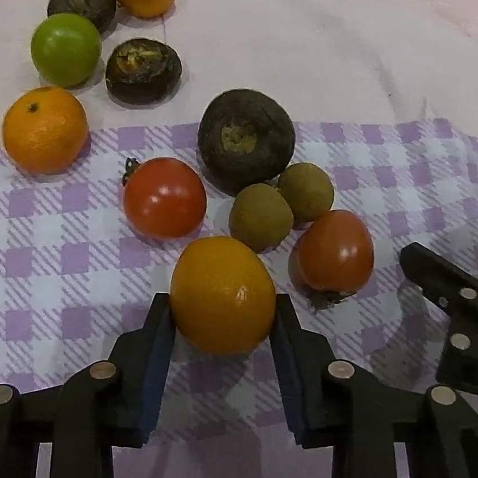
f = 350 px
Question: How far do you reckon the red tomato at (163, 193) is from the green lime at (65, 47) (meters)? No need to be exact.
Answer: 0.09 meters.

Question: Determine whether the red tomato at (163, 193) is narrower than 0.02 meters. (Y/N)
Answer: N.

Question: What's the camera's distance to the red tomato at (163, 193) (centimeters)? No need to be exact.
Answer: 12 centimeters.

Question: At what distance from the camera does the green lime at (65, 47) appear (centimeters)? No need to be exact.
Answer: 14 centimeters.

